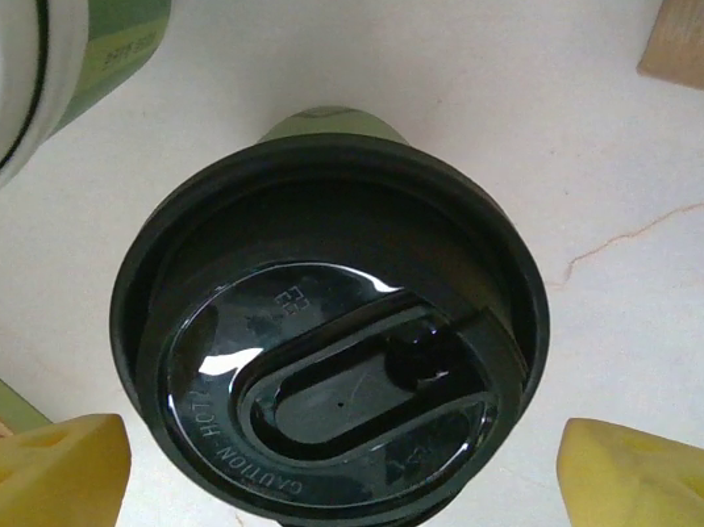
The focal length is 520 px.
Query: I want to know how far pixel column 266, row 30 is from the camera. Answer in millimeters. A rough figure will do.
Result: 176
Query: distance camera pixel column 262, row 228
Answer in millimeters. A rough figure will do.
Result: 81
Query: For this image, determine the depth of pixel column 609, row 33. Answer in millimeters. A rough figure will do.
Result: 180
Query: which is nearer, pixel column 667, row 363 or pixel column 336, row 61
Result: pixel column 336, row 61
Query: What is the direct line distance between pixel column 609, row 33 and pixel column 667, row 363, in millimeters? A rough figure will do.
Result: 158
